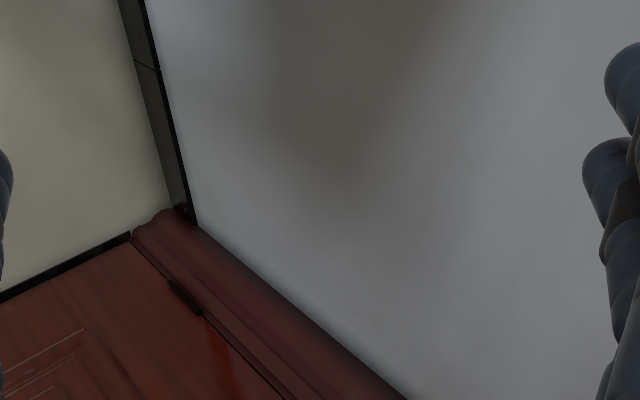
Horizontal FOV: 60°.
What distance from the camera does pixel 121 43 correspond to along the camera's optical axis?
93.0 cm

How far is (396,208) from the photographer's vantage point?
1.924 ft

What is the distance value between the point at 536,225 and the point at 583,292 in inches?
2.53

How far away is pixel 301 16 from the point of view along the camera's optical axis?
1.873 feet

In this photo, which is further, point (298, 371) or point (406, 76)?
point (298, 371)

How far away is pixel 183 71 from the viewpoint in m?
0.843

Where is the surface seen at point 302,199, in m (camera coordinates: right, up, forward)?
(-0.023, 0.001, 0.731)

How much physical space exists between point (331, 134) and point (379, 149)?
0.244ft

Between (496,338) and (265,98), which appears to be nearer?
(496,338)

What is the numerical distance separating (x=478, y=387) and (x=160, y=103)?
2.186 feet

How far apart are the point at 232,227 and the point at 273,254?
0.120 m

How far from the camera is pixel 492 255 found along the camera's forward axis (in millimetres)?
508

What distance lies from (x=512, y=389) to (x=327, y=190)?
29.8 centimetres

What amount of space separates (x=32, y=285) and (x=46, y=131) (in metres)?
0.289

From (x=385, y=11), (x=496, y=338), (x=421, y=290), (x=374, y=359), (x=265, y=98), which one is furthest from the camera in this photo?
(x=374, y=359)

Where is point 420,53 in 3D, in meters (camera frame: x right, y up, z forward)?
(0.085, 0.124, 0.471)

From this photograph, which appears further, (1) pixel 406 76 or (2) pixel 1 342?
(2) pixel 1 342

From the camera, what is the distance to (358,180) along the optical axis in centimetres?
61.7

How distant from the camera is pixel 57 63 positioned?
87.5 cm

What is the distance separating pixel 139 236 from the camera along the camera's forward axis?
1.076 m

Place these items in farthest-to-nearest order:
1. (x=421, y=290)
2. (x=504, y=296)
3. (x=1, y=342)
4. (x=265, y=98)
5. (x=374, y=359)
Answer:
(x=1, y=342) > (x=374, y=359) > (x=265, y=98) > (x=421, y=290) > (x=504, y=296)

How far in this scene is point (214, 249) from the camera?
3.311 feet

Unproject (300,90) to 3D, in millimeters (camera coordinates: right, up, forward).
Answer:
(-22, 124, 629)
